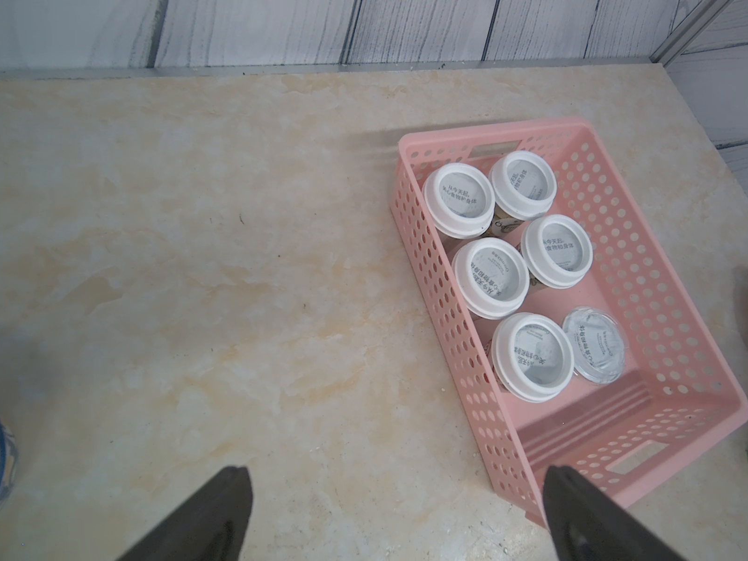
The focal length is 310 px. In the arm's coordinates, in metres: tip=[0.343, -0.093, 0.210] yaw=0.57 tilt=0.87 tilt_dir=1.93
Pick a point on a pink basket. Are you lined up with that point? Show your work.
Pink basket: pixel (491, 128)
Going straight down, the gripper lands at: (331, 441)
Error right in the picture ≈ 0.138 m
Error up in the picture ≈ 0.278 m
Picture right, in the arm's axes = (cos(yaw), sin(yaw)) = (cos(0.57), sin(0.57)) = (0.842, 0.540)
Picture up, in the arm's axes = (-sin(yaw), cos(yaw)) = (-0.540, 0.842)
Move = error right × picture right + error up × picture up = 0.138 × (0.842, 0.540) + 0.278 × (-0.540, 0.842) = (-0.034, 0.309) m
New position = tip + move = (0.343, -0.093) + (-0.034, 0.309) = (0.309, 0.216) m
Distance to move = √((-0.034)² + 0.309²) = 0.311 m
Lined up (within 0.02 m)? 0.311 ≥ 0.02, so no
